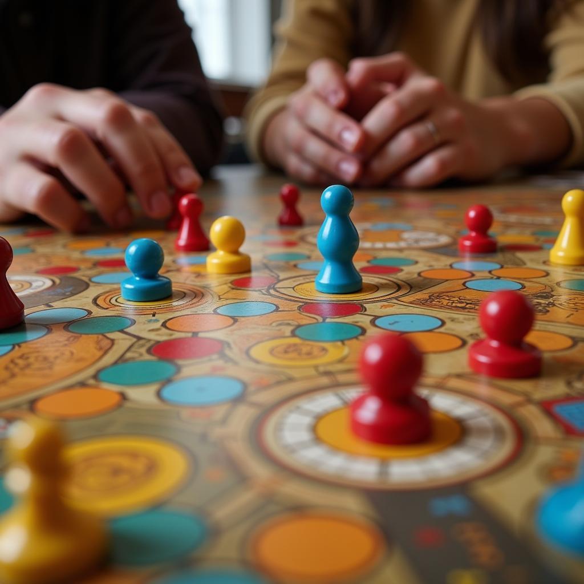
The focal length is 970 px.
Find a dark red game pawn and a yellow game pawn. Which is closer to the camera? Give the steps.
Dark red game pawn: at (390, 393), depth ≈ 23.5 cm
Yellow game pawn: at (227, 247), depth ≈ 39.6 cm
Comparison: 23.5 < 39.6
Answer: dark red game pawn
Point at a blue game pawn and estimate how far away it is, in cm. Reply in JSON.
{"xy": [337, 244], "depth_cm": 35.9}
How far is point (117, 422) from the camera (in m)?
0.247
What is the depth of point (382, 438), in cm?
23.3
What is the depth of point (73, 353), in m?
0.294
